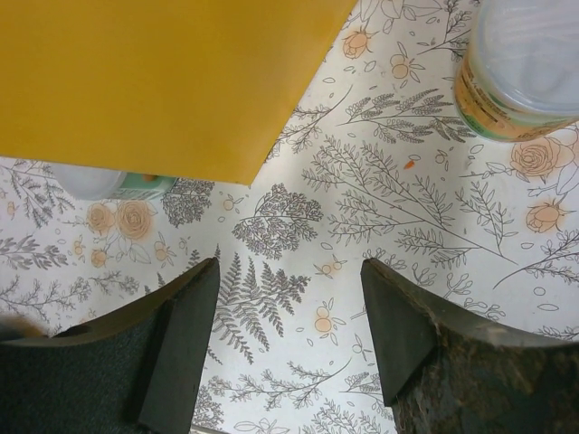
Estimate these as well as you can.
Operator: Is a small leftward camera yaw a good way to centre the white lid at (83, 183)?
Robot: yes
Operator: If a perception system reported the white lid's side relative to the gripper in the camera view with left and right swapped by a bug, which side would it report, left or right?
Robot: right
